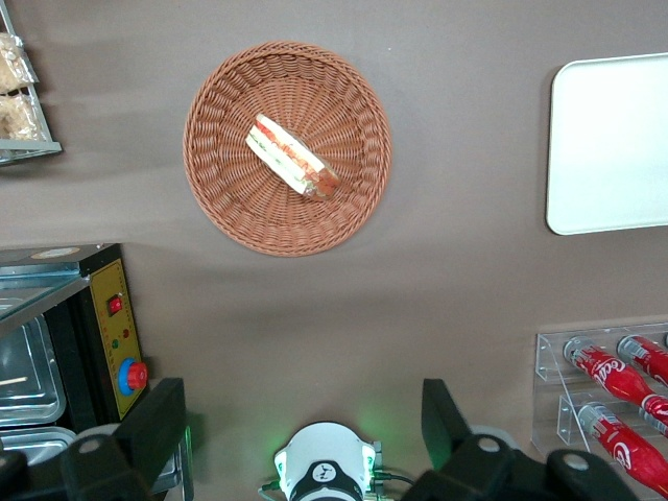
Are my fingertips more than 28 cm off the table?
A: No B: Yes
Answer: B
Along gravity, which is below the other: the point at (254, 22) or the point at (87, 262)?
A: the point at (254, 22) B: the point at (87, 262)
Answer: A
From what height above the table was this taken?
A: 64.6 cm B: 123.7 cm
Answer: A
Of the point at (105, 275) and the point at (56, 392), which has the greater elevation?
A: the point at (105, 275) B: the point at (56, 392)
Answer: B
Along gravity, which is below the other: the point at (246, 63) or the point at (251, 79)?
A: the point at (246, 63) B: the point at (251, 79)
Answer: B
